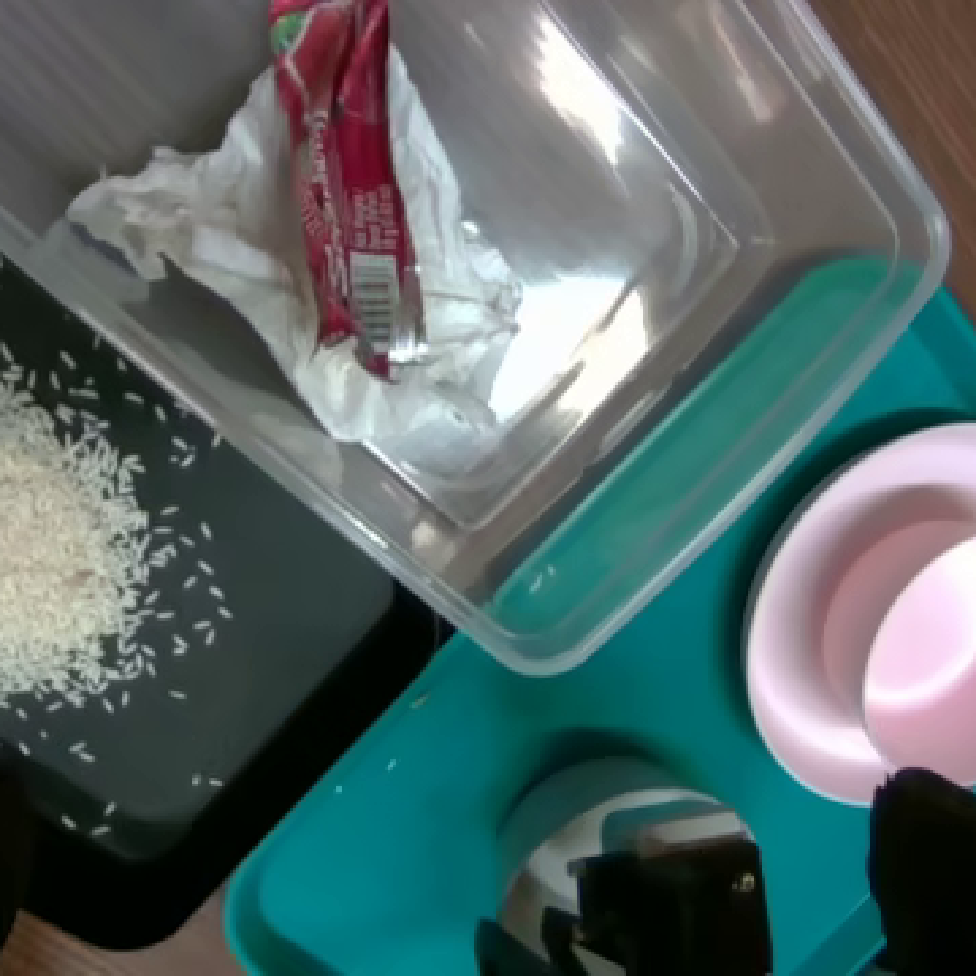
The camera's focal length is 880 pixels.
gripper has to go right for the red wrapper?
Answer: no
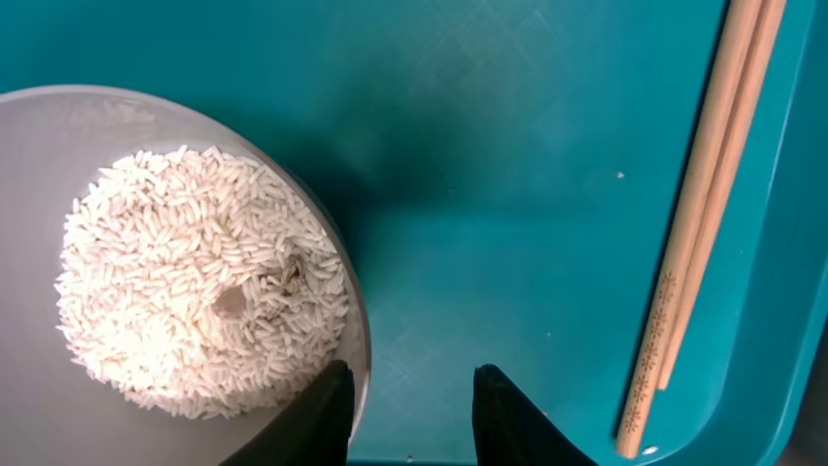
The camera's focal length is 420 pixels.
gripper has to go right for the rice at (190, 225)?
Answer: no
